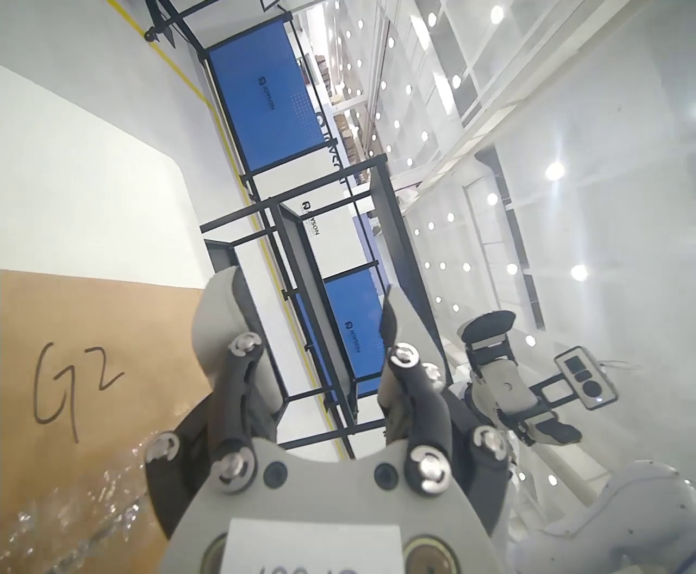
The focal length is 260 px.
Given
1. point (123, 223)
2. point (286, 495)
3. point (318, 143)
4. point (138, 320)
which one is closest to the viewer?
point (286, 495)

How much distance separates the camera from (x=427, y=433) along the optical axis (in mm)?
65

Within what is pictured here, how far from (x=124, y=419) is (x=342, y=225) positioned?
3.004m

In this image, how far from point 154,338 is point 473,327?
299mm

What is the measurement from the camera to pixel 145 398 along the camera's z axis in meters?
0.153

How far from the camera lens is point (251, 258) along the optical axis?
2.750m

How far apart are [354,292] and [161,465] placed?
3033 mm

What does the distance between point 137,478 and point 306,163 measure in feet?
10.545

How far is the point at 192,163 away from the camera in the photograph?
79.05 inches

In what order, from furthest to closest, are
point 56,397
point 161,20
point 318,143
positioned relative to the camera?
point 318,143 > point 161,20 > point 56,397

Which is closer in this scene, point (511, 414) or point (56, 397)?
point (56, 397)

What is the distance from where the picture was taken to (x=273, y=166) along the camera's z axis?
2.969 metres

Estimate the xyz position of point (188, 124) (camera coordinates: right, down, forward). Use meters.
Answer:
(-1.218, -1.419, 2.129)

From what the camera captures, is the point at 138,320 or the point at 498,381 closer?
the point at 138,320

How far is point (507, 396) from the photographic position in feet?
0.879

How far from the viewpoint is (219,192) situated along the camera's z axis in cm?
234.6

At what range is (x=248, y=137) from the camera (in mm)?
2948

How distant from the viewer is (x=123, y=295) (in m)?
0.160

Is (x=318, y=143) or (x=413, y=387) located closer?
(x=413, y=387)

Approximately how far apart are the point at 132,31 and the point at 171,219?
7.525 feet

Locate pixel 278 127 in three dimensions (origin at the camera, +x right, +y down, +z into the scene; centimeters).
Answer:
(-61.8, -186.8, 289.9)

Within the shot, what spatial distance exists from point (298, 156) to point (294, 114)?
1.501 ft

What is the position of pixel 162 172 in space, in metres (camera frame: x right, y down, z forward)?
(-0.340, -0.240, 0.505)
